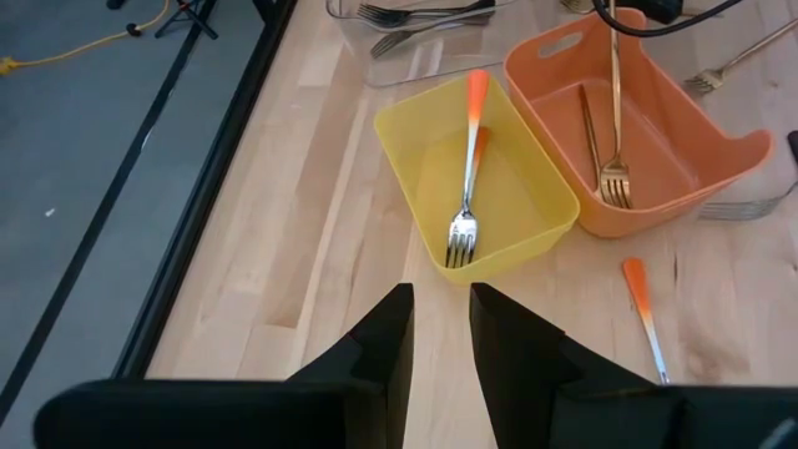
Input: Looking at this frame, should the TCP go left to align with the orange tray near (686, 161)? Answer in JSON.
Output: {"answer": false}
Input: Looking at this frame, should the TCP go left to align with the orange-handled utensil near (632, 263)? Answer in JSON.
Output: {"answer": false}
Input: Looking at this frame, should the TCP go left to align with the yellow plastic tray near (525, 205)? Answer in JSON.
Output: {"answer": false}
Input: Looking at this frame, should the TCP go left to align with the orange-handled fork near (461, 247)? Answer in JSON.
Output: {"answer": false}
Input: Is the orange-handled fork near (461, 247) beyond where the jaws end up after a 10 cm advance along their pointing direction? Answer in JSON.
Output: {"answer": true}
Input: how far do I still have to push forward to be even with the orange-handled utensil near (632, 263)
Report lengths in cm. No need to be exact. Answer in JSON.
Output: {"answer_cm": 23}
